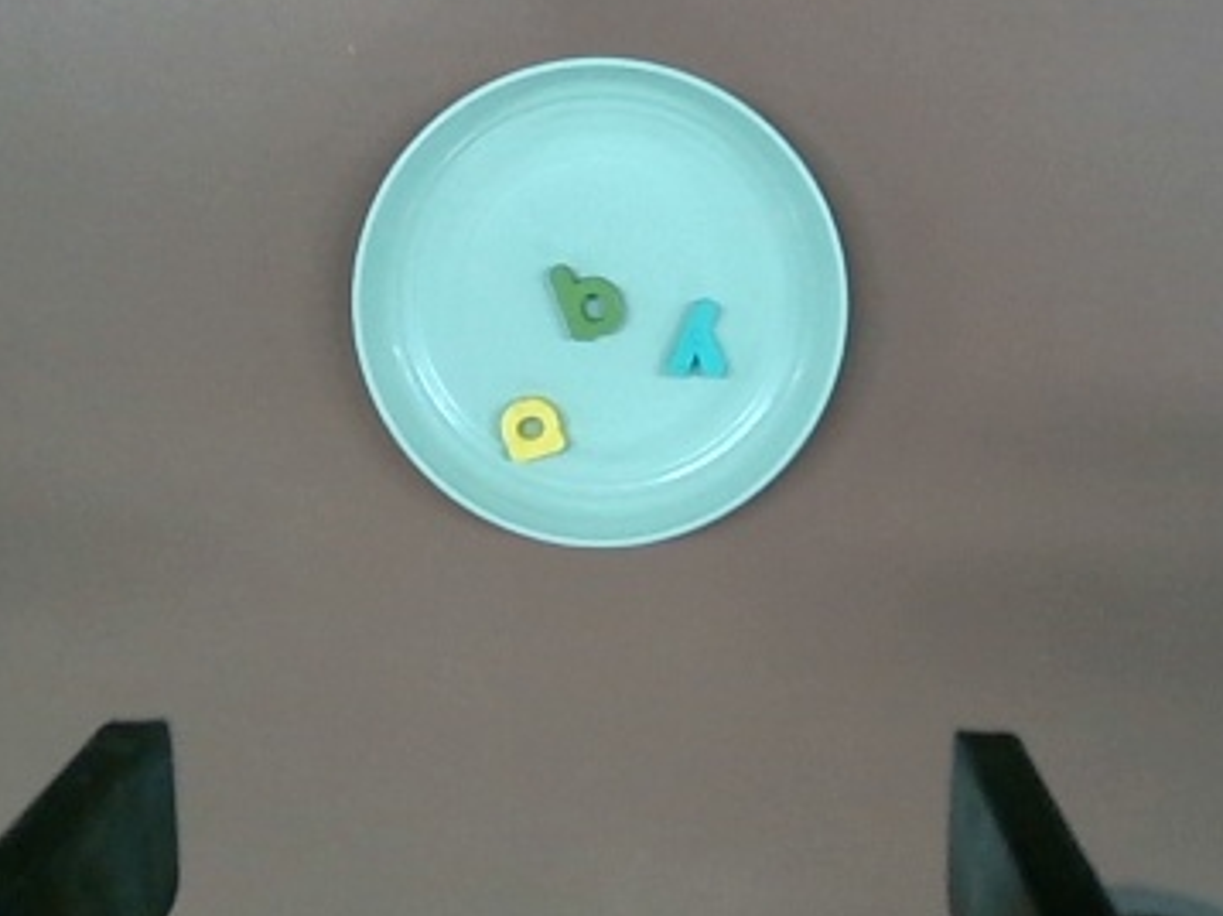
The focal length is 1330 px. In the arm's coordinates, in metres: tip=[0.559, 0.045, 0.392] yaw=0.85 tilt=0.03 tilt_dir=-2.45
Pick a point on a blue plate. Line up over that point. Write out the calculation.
Blue plate: pixel (602, 254)
Going straight down, the gripper lands at: (652, 317)
Gap right in the picture ≈ -0.020 m
Gap up in the picture ≈ 0.027 m
Picture right, in the arm's axes = (cos(yaw), sin(yaw)) = (cos(0.85), sin(0.85)) = (0.660, 0.751)
Picture up, in the arm's axes = (-sin(yaw), cos(yaw)) = (-0.751, 0.660)
Move = gap right × picture right + gap up × picture up = -0.020 × (0.660, 0.751) + 0.027 × (-0.751, 0.660) = (-0.033, 0.003) m
Goal = tip + move = (0.559, 0.045) + (-0.033, 0.003) = (0.526, 0.048) m
Distance to move = √((-0.033)² + 0.003²) = 0.033 m
Lined up already (within 0.02 m)? 0.033 ≥ 0.02, so no
